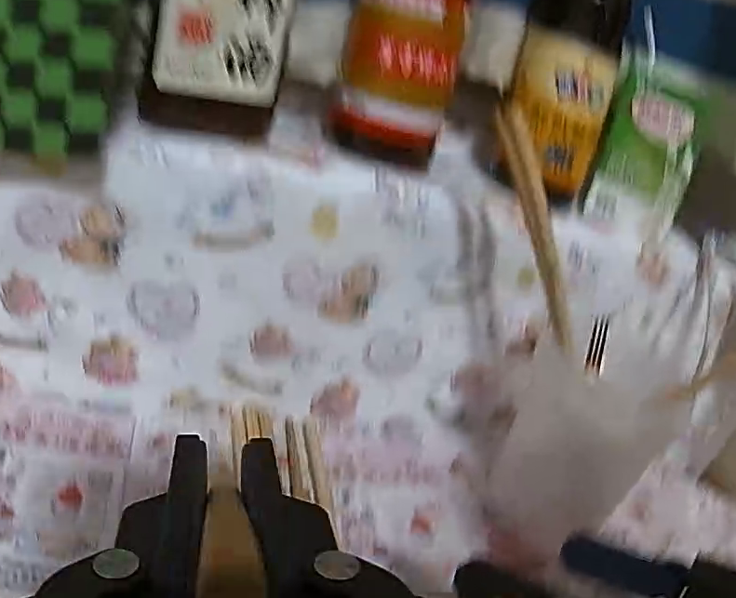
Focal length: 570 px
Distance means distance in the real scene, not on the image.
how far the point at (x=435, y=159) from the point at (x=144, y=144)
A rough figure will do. 0.19m
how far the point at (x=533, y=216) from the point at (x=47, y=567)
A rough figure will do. 0.27m
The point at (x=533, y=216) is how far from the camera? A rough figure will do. 0.27m
